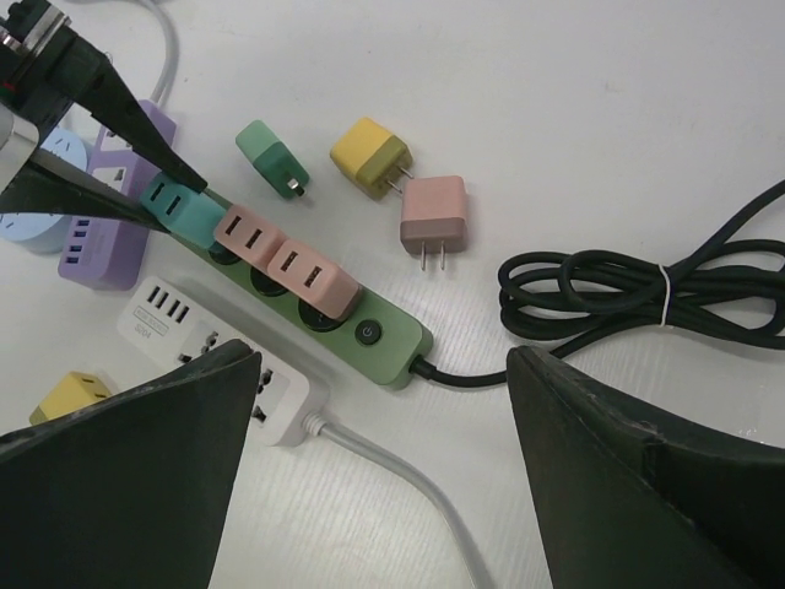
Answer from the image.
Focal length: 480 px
After trading the spots of the teal plug located at <258, 141> and the purple power strip located at <102, 257>, which way would the teal plug located at <258, 141> have moved in the picture, left or right?
A: left
B: right
Answer: A
If the robot collected items in top-down order as shown in the photo, which of the green power strip located at <380, 340> or the round blue socket would be collected later?
A: the round blue socket
B: the green power strip
Answer: B
Which direction, right or left in the image, do you nudge the teal plug located at <258, 141> to move it farther from the round blue socket?
A: right
B: left
Answer: A
Which way, right or left, would the brown-pink plug located at <434, 201> travel in the picture if someone kicked it straight at the round blue socket?
A: left
B: right
Answer: A
In the camera image, is it false that the brown-pink plug located at <434, 201> isn't on the purple power strip located at <102, 257>'s left?
A: yes
B: no
Answer: B
